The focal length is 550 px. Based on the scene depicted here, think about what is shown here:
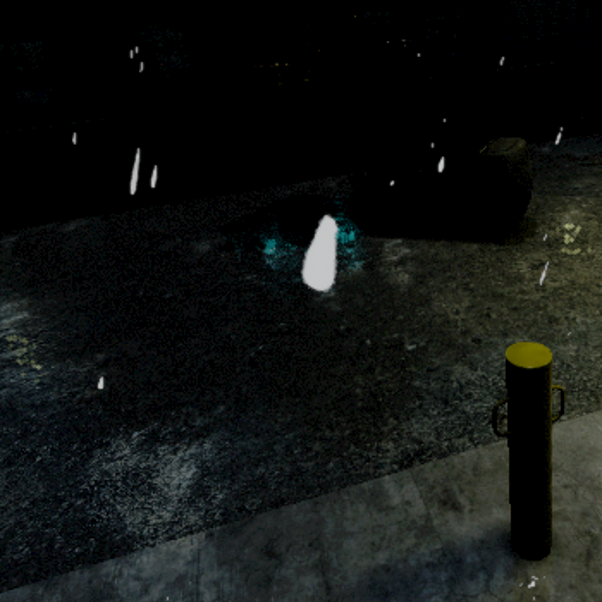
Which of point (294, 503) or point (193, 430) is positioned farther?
point (193, 430)

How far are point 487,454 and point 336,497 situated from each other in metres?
1.00

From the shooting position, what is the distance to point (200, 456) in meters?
4.42

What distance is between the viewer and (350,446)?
417cm

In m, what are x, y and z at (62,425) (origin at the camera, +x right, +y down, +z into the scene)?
(-1.87, 0.97, 5.13)

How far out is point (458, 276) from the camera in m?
6.24

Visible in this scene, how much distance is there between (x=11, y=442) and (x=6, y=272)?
4.54 metres

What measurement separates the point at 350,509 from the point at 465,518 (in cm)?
69

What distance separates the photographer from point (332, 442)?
4.24 metres

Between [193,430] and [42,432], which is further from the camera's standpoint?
[42,432]

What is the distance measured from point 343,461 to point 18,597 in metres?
1.92

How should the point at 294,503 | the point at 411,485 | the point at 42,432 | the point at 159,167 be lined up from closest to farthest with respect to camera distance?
the point at 411,485 → the point at 294,503 → the point at 42,432 → the point at 159,167

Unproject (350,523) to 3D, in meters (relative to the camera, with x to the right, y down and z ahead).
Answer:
(0.32, 1.27, 3.40)

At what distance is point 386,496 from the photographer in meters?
3.51

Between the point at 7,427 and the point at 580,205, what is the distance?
7.37 m

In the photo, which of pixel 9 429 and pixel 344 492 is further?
pixel 9 429

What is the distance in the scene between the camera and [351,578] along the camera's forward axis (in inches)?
122

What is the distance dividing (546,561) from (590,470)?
719 mm

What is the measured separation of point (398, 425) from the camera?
424cm

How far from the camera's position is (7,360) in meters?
6.37

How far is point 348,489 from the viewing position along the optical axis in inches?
143

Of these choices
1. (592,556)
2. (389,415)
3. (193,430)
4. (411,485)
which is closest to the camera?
(592,556)

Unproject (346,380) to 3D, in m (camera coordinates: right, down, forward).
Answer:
(0.44, 0.66, 4.88)
